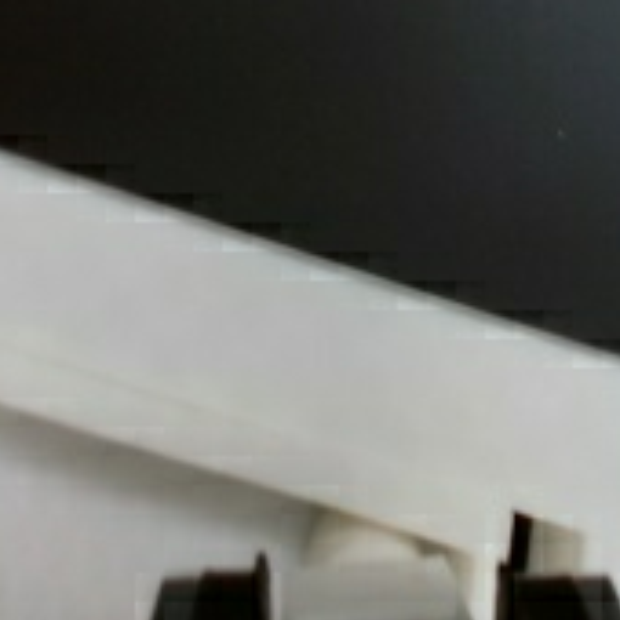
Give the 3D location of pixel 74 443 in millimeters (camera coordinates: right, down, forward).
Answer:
(-58, 19, 147)

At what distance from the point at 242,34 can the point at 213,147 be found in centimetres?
1.7

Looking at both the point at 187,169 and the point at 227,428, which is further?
the point at 187,169

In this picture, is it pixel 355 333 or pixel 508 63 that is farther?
pixel 508 63

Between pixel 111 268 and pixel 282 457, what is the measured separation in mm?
40

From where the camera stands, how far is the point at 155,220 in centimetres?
11.7

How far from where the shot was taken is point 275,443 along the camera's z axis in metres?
0.118

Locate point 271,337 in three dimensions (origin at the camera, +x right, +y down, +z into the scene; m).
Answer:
(-0.008, 0.003, 0.117)

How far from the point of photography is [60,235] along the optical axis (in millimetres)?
118

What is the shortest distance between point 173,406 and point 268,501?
0.031 meters

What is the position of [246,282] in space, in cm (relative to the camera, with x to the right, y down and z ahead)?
(-1.3, -0.3, 11.7)

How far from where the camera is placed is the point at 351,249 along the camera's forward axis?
14.5 centimetres

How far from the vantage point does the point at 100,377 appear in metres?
0.119

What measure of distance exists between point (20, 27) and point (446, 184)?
10.8 centimetres

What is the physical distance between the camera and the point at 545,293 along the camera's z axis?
14.2 centimetres

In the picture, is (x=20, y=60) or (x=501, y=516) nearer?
(x=501, y=516)

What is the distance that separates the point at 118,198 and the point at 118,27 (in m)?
0.039

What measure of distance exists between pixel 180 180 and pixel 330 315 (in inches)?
2.00

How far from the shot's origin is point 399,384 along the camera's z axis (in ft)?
0.383

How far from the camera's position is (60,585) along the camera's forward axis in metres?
0.150

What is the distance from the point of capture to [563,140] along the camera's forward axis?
139 mm
